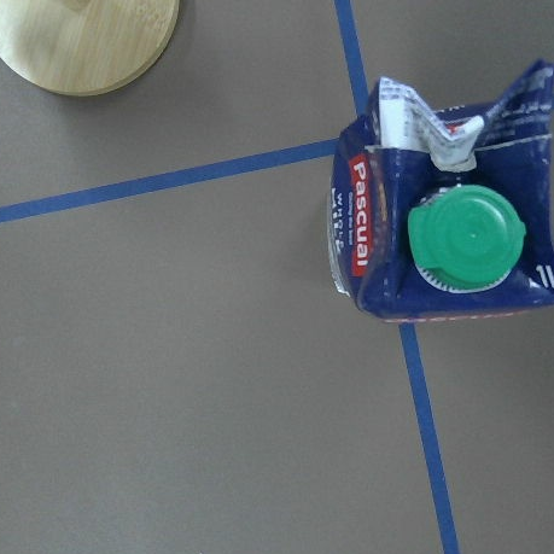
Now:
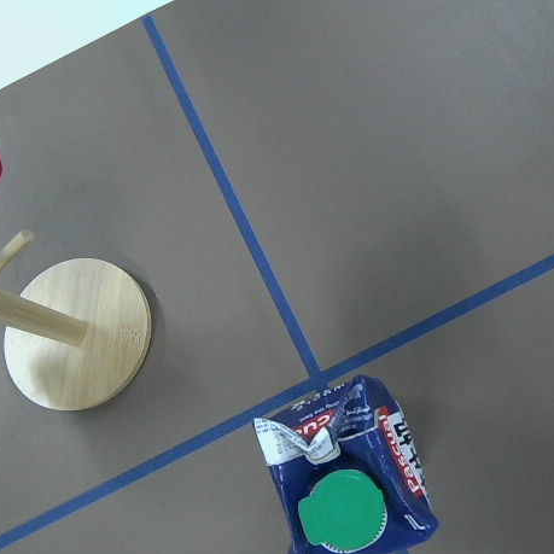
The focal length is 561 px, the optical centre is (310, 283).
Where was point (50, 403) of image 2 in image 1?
[31, 75]
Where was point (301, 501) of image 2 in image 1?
[413, 210]
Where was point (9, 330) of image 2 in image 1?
out of view
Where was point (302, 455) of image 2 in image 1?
[427, 152]
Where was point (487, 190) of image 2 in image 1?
out of view
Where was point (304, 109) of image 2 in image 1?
out of view
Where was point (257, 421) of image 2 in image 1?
[387, 81]
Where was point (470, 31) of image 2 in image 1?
out of view
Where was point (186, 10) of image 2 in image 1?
out of view
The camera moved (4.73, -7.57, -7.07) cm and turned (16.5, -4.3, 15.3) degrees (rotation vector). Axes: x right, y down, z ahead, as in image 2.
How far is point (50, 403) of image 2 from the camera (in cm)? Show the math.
Same point in image 1: (31, 75)
Lens distortion: small
Without the rotation = (31, 75) rotated by (-16.5, 4.3, -15.3) degrees = (71, 315)
Parallax in y = 315 − 403 = -88 px
Pixels from centre = 315 − 283 = 32 px
Depth = (focal length × move down − pixels from centre × move ahead) / parallax = (561 × (-7.57) − 32 × (-7.07)) / (-88) = (-4246.77 − (-226.24)) / (-88) = -4020.53 / (-88) = 45.7 cm
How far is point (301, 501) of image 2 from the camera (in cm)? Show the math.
Same point in image 1: (413, 210)
Lens distortion: small
Without the rotation = (413, 210) rotated by (-16.5, 4.3, -15.3) degrees = (455, 340)
Parallax in y = 340 − 501 = -161 px
Pixels from centre = 340 − 283 = 57 px
Depth = (focal length × move down − pixels from centre × move ahead) / parallax = (561 × (-7.57) − 57 × (-7.07)) / (-161) = (-4246.77 − (-402.99)) / (-161) = -3843.78 / (-161) = 23.9 cm
